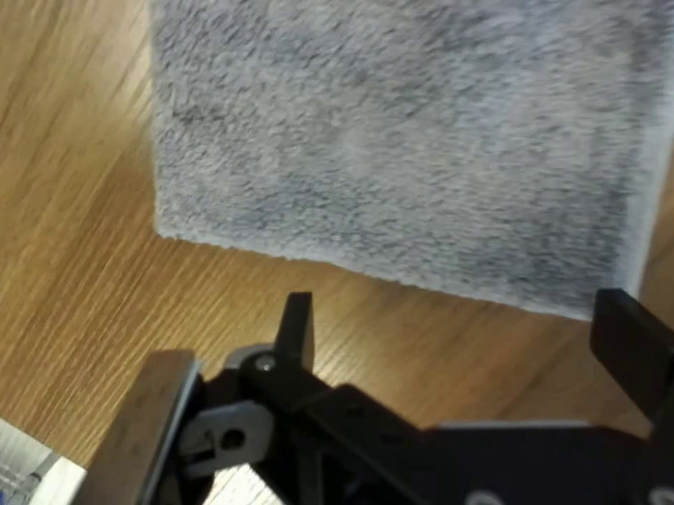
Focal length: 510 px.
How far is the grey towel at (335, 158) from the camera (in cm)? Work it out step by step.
Actual size ~ 18.9 cm
Endpoints: (156, 158), (668, 158)
Apparent size = 668 - 156 = 512 px
Distance from the camera = focal length * actual size / apparent size = 510 * 18.9 / 512 = 18.8 cm
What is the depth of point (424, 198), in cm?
19.5
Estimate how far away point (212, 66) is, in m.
0.187
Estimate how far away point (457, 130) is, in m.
0.184
